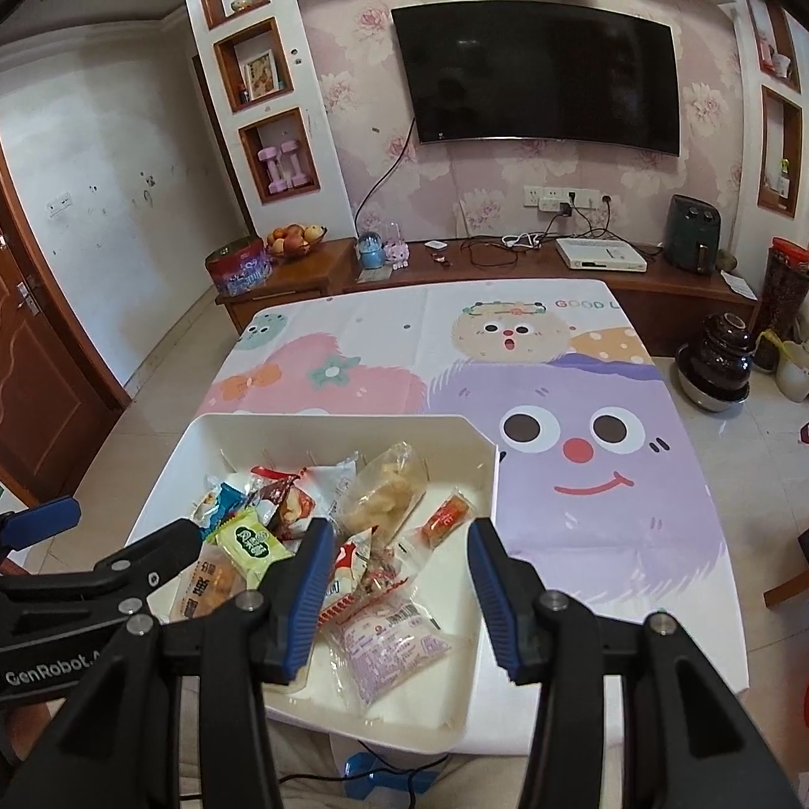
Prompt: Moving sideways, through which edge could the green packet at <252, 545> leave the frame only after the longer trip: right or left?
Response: right

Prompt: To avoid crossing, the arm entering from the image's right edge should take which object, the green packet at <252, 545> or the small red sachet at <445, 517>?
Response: the small red sachet

